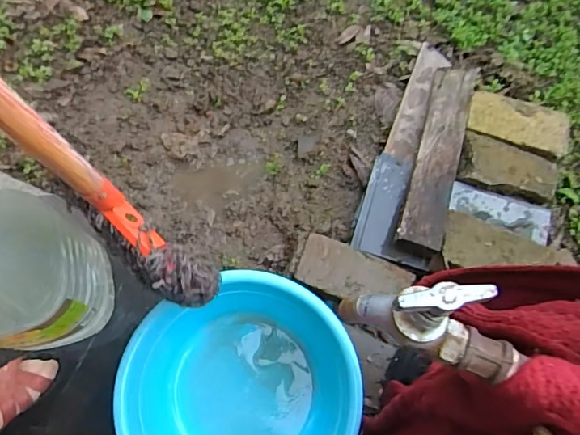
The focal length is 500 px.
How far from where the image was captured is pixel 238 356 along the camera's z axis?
3.458 ft

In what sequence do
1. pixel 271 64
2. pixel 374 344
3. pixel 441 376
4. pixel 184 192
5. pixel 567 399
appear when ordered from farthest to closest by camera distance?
1. pixel 271 64
2. pixel 184 192
3. pixel 374 344
4. pixel 441 376
5. pixel 567 399

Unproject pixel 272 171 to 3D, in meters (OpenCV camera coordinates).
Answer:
(-0.044, -0.115, 1.231)

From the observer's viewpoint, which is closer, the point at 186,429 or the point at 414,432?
the point at 414,432

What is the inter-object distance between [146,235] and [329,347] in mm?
481

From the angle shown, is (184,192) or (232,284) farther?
(184,192)

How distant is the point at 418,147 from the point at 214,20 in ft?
2.21

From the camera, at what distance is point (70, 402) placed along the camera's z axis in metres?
1.04

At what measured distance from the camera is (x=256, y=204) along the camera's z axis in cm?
119.4

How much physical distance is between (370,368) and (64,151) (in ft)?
2.69

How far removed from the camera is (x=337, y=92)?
4.292ft

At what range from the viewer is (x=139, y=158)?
122.7 cm

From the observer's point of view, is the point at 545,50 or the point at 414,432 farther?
the point at 545,50

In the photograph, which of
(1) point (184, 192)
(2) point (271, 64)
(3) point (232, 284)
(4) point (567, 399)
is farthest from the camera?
(2) point (271, 64)

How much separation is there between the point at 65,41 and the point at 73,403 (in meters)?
0.94

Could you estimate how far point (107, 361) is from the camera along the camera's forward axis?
42.15 inches

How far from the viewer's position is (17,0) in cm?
137.7

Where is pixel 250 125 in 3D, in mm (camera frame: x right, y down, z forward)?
(-101, -235, 1267)

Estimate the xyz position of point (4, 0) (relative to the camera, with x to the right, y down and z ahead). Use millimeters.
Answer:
(-788, -600, 1370)

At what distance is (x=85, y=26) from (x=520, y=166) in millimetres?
1205

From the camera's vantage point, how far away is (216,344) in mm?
1050

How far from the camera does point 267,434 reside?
1.01m

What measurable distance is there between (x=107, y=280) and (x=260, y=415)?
43.9cm
